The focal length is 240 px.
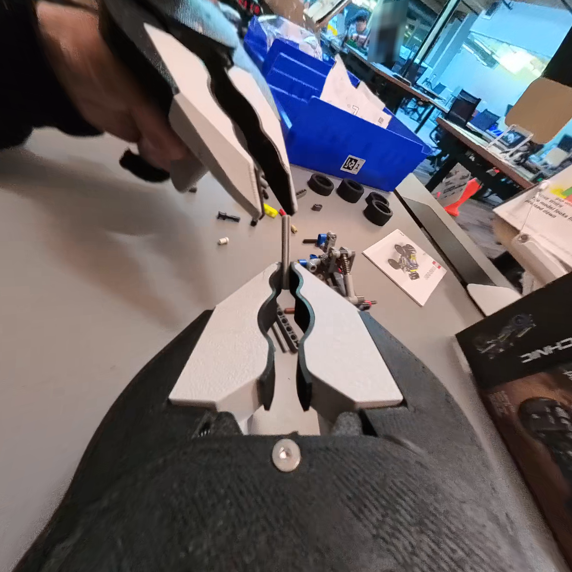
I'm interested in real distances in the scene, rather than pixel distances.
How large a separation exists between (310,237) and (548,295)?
0.789 feet

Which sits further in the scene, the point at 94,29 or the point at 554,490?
the point at 554,490

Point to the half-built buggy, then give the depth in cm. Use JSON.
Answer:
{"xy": [333, 266], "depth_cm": 22.2}

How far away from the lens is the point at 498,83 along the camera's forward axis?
4433 millimetres

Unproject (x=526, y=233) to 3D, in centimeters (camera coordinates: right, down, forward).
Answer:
(29.7, -6.4, 29.9)

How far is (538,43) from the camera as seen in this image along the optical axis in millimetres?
4216

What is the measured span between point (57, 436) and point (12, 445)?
16 mm

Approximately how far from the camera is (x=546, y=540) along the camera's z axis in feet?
0.611

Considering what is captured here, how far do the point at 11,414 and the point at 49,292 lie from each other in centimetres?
7.5

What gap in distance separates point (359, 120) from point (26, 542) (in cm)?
51.5

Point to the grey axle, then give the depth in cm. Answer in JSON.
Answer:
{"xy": [285, 244], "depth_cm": 13.9}

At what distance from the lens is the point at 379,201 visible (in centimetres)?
46.3

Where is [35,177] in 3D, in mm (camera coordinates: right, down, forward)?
(-215, -93, 209)

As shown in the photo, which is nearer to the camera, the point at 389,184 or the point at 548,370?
the point at 548,370

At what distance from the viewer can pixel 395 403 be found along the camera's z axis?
0.064 meters

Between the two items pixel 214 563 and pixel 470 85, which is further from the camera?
pixel 470 85

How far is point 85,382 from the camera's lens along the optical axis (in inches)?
5.50

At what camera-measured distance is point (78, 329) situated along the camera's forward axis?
0.154 metres

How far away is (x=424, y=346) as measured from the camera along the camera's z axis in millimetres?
271
